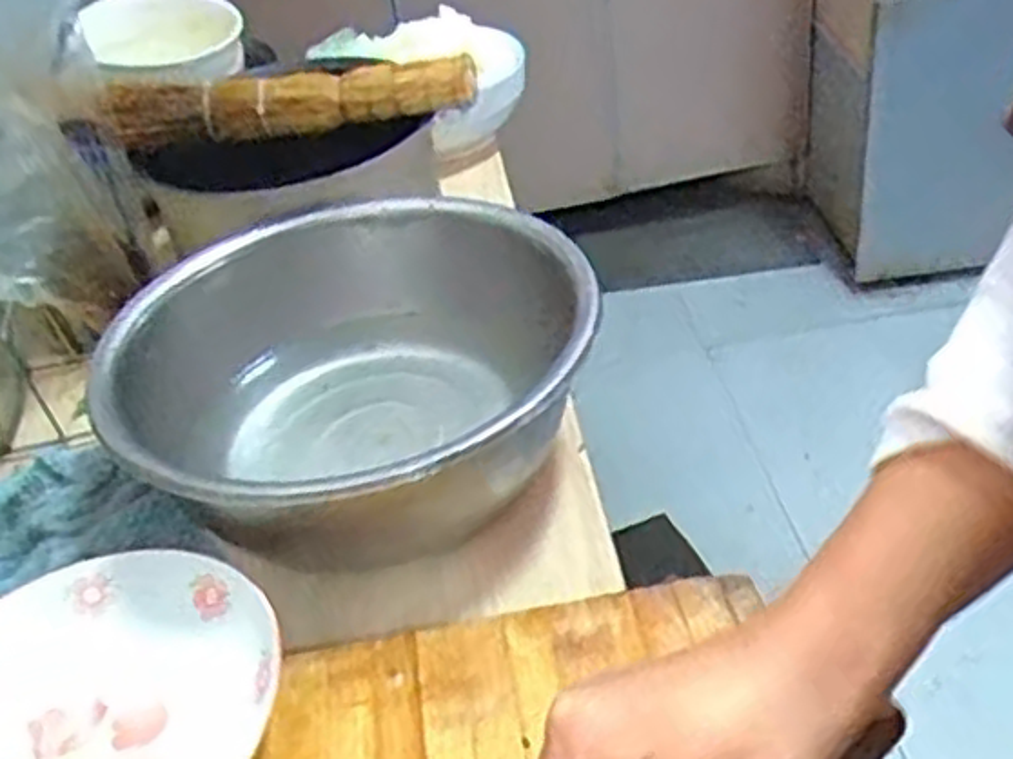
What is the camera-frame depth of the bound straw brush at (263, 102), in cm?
76.2
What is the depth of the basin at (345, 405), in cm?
61.9
